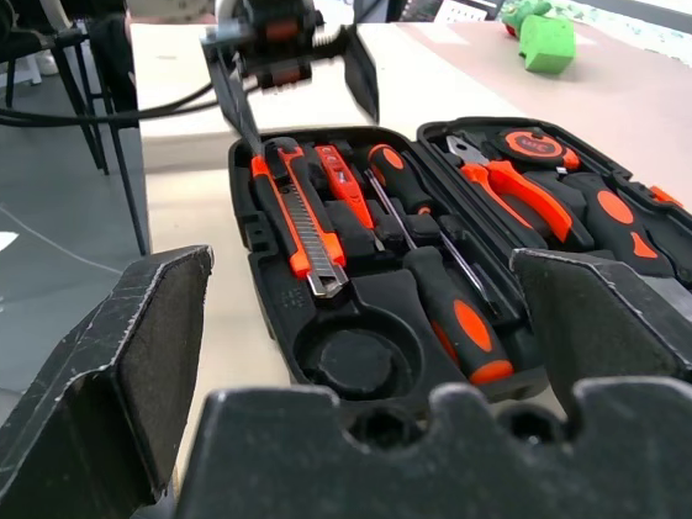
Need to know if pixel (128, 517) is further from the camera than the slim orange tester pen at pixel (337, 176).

nope

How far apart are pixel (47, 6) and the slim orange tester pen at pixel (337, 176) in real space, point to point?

about 20.4 cm

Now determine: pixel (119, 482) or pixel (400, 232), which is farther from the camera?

pixel (400, 232)

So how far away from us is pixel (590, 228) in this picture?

about 31.4 cm

